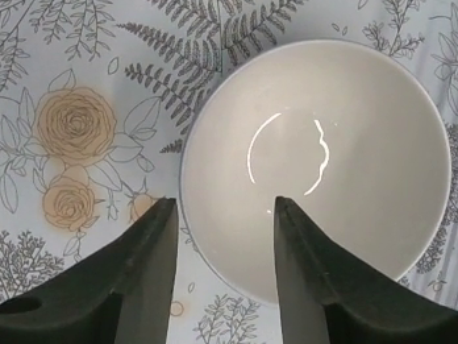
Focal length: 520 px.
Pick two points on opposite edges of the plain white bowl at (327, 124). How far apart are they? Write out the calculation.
Real size ≈ 11.6 cm
Edges: (181, 192), (446, 141)
Size in pixels = √((446 − 181)² + (192 − 141)²) = 270 px
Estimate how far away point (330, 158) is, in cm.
28.5
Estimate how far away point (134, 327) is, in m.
0.08
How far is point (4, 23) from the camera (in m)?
0.25
